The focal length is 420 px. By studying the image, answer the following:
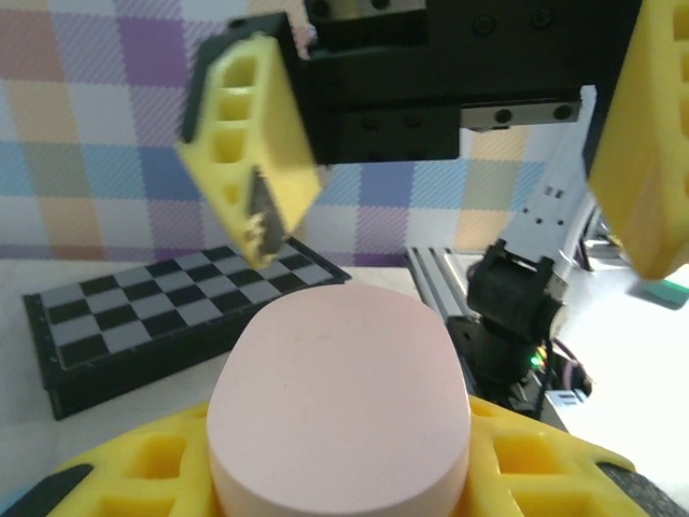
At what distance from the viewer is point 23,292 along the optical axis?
56.9cm

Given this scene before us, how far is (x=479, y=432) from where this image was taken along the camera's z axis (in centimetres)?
6.7

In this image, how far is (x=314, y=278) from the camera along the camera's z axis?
22.14 inches

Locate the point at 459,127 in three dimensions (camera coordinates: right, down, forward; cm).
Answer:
(4.4, -4.8, 15.2)

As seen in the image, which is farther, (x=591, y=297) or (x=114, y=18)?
(x=591, y=297)

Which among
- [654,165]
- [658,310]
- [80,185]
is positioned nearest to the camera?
[654,165]

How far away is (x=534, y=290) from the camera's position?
0.378m

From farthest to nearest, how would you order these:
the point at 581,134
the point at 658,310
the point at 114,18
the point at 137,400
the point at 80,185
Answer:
1. the point at 80,185
2. the point at 658,310
3. the point at 114,18
4. the point at 137,400
5. the point at 581,134

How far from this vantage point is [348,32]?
14.5 cm

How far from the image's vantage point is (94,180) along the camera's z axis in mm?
672

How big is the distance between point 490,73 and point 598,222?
0.898 m

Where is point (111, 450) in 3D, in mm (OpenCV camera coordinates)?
(-34, 29, 63)

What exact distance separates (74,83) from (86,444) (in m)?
0.505

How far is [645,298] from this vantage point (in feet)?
2.086

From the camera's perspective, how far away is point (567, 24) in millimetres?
119

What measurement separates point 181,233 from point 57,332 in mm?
309

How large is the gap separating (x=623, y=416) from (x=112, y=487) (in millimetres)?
516

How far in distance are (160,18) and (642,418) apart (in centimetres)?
75.7

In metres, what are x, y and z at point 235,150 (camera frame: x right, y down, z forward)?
(-0.028, -0.030, 0.114)

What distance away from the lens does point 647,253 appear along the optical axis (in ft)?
0.284

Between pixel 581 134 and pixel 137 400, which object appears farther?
pixel 137 400

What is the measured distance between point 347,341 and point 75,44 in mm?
700
